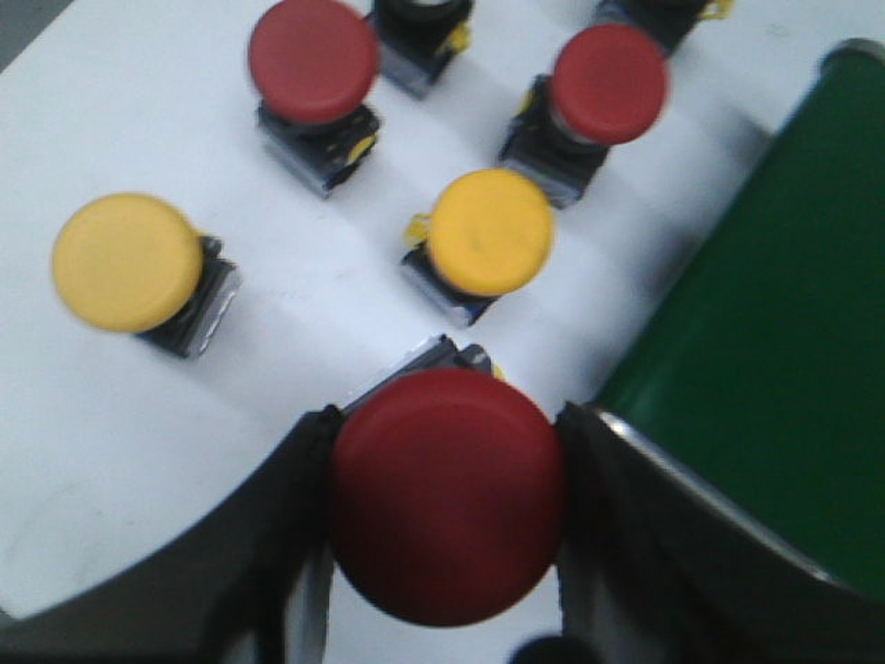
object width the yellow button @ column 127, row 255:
1.5 in
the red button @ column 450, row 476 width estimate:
1.4 in
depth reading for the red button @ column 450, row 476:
4.1 in
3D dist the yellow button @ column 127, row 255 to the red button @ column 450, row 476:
4.8 in
